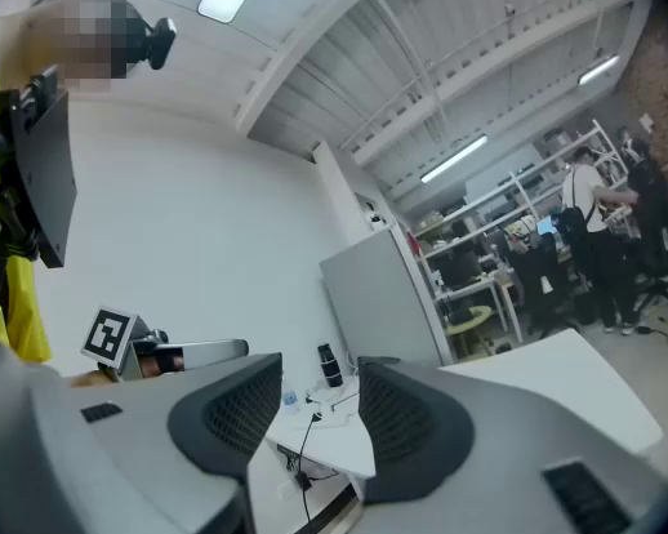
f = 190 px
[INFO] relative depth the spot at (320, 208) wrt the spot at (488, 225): -2.7 feet
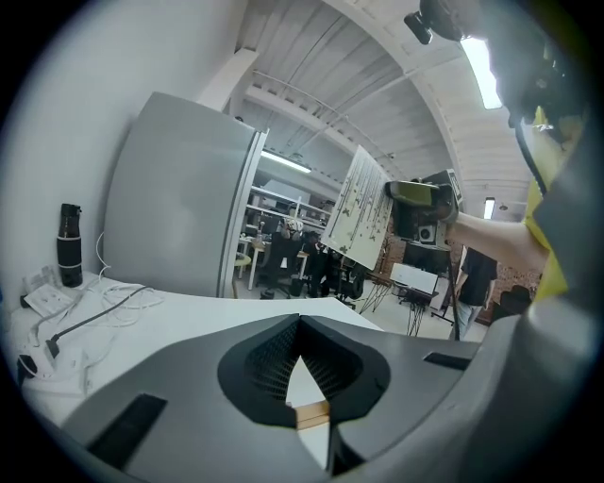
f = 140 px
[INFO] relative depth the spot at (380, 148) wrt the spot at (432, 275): 2.3 feet
